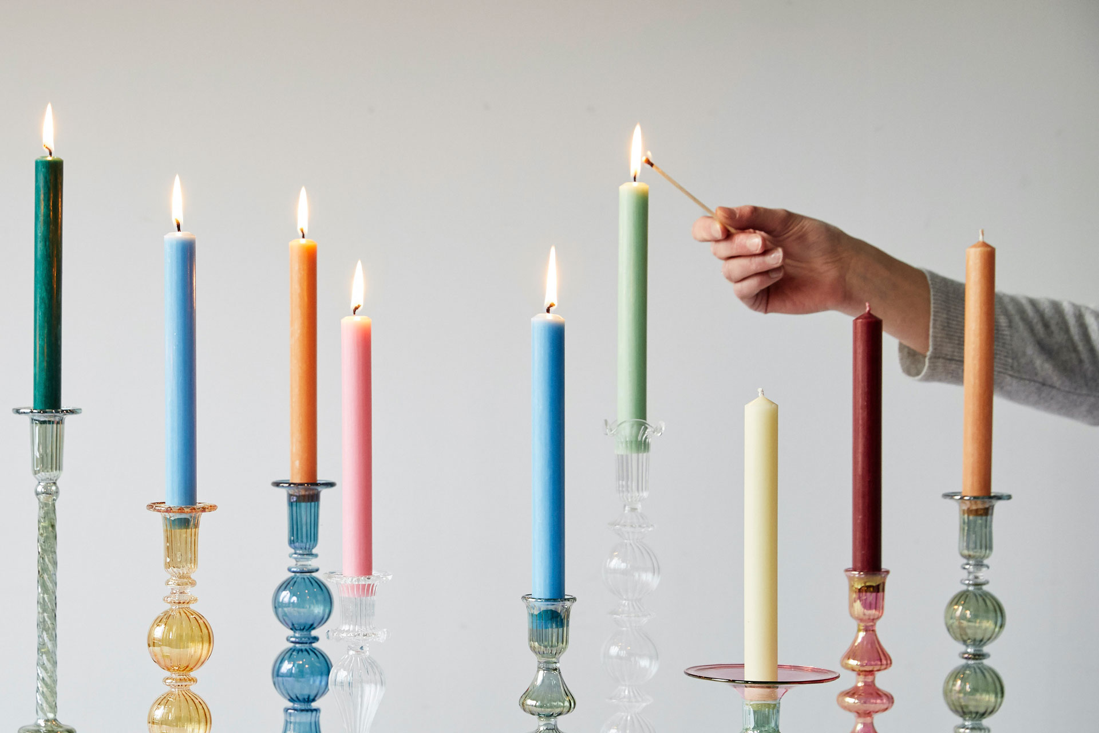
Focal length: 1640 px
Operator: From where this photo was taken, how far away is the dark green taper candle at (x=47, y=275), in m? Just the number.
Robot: 1.168
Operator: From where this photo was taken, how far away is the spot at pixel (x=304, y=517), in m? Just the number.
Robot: 1.151
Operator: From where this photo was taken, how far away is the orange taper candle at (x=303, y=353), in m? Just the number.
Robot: 1.162
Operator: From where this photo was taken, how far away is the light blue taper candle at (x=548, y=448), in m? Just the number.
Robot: 1.102
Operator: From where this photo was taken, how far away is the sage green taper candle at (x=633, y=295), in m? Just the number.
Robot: 1.143
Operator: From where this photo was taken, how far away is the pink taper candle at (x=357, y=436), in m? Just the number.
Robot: 1.150
